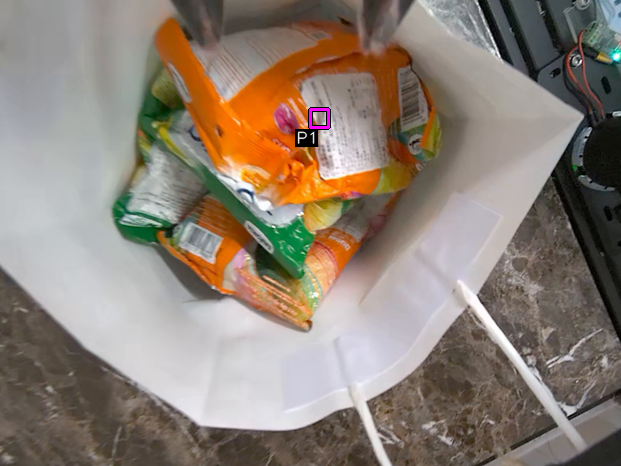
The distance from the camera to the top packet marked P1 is 202 mm.
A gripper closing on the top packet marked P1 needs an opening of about 96 mm.
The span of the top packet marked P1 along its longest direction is 136 mm.
